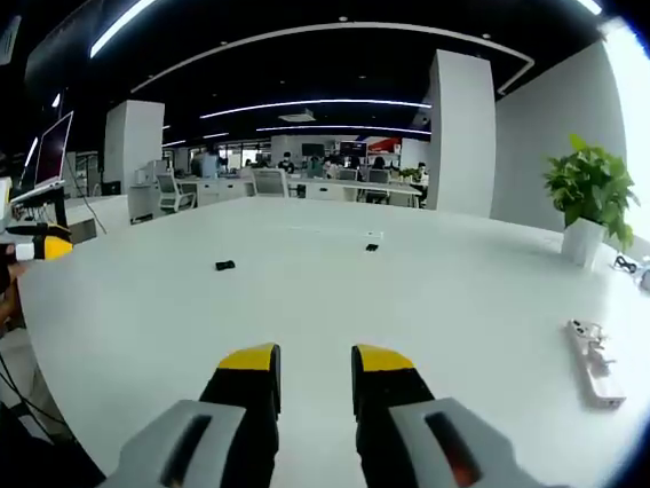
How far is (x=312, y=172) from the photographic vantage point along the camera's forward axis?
4.395m

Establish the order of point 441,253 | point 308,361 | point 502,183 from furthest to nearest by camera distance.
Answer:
point 502,183 > point 441,253 > point 308,361

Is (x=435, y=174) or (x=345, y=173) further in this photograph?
(x=345, y=173)

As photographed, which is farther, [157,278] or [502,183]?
[502,183]

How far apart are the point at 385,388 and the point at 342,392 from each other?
10.9cm

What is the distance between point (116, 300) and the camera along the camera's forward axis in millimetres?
222

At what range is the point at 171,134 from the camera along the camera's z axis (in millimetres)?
4691

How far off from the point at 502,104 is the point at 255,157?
482.3 centimetres

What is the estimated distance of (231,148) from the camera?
15.880 ft

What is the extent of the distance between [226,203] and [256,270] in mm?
785

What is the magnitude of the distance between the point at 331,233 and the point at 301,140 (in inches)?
190.33

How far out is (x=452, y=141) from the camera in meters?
2.320

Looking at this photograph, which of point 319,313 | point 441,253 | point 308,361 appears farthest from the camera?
point 441,253

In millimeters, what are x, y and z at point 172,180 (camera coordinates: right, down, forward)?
(-2134, -889, 2799)

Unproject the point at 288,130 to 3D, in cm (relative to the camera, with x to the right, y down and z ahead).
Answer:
(-76.9, -245.8, 475.0)

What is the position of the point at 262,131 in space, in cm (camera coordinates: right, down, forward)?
(-134.6, -245.2, 470.8)

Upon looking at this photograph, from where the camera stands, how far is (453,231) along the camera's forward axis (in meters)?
0.702

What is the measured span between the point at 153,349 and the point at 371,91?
4885 mm

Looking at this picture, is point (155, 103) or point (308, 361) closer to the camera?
point (308, 361)

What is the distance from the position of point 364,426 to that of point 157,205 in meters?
4.227

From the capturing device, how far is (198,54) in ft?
7.506

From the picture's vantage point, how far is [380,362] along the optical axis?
0.274 ft

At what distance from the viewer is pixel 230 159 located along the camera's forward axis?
4.927 meters
